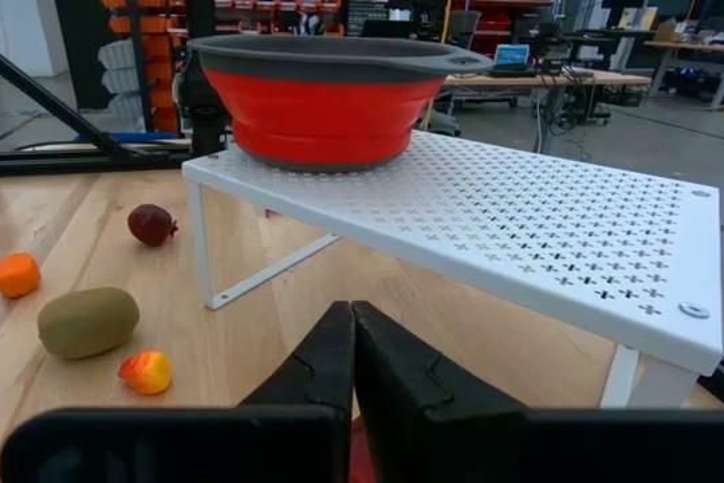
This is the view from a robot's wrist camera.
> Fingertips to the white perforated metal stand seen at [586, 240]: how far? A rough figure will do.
18 cm
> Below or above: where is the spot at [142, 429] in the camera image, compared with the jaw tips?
below
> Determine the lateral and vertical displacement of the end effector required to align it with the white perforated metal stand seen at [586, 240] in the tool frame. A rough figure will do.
right 13 cm; down 2 cm
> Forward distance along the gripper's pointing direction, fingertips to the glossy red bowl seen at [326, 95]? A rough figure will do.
16 cm
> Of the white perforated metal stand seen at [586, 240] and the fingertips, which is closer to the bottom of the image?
the fingertips
